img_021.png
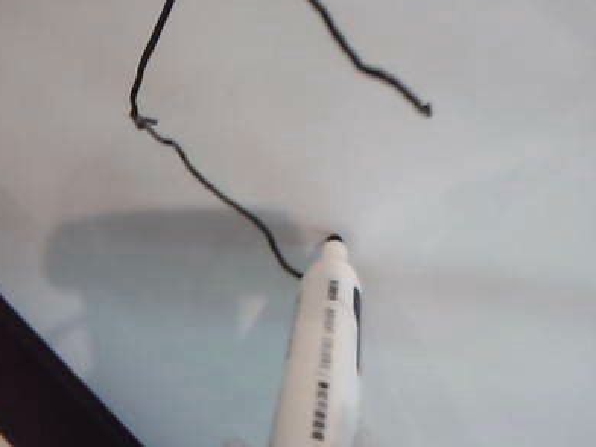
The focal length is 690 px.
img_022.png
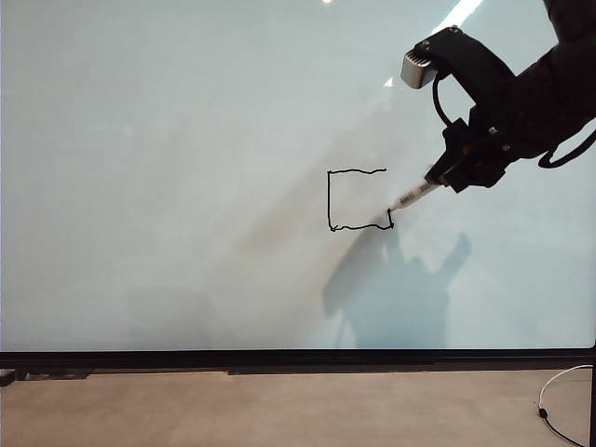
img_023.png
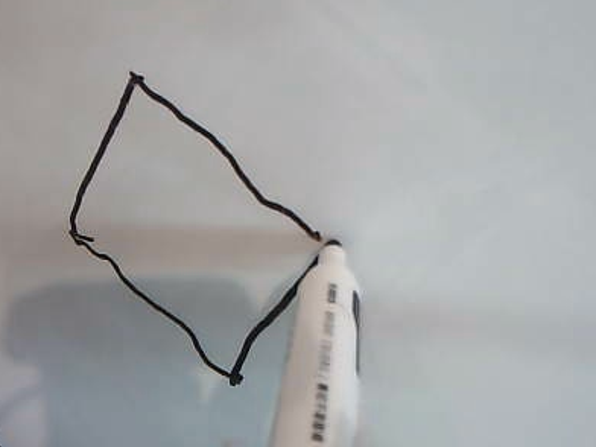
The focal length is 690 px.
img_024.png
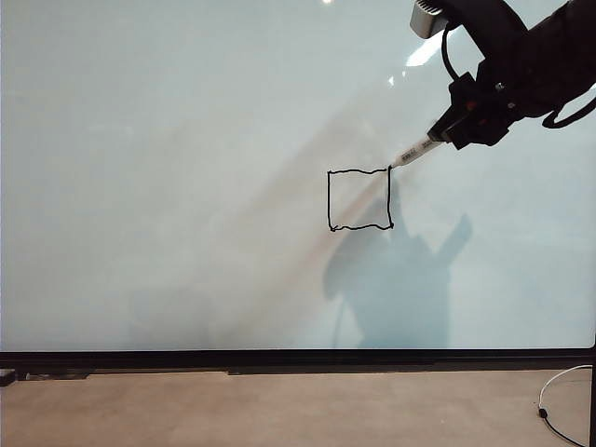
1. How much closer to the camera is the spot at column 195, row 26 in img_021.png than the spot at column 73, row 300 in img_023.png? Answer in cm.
7.8 cm.
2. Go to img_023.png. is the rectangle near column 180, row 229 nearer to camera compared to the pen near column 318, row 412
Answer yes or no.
No.
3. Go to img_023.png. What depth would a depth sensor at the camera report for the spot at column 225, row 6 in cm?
Roughly 17.6 cm.
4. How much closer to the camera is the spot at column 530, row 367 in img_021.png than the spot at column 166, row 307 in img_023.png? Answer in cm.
6.7 cm.
